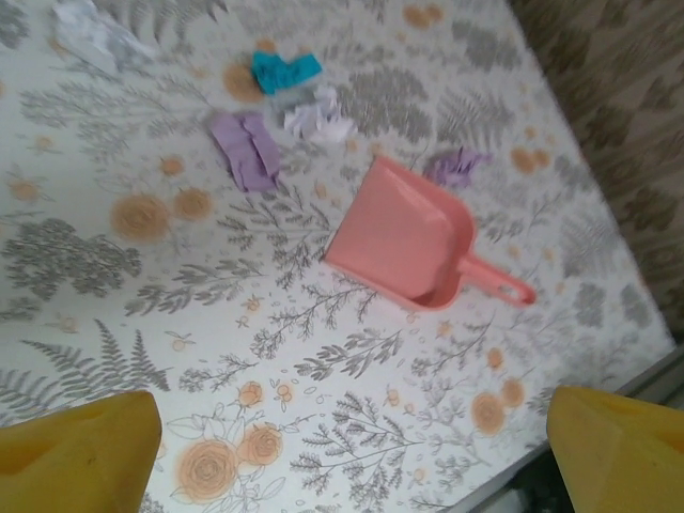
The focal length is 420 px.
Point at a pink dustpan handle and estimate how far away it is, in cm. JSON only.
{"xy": [478, 273], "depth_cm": 41.6}
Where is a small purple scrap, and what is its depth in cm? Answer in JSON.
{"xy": [248, 146], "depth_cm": 36.5}
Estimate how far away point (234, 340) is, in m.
0.328
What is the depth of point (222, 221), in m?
0.354
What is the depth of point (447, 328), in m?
0.416
